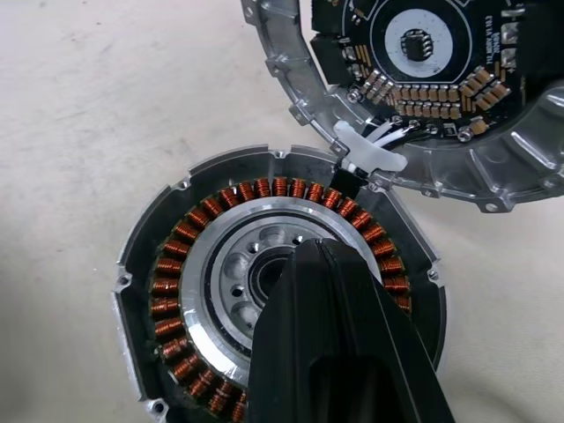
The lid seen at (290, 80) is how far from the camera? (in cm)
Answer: About 10.8 centimeters.
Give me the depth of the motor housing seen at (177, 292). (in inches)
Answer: About 4.0 inches.
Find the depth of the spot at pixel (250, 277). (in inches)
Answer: Depth: 4.1 inches.
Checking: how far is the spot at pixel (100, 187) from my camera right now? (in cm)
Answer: The depth is 13.8 centimeters.
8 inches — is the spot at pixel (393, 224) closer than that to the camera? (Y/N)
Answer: Y
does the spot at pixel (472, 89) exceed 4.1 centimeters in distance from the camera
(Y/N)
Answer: Y
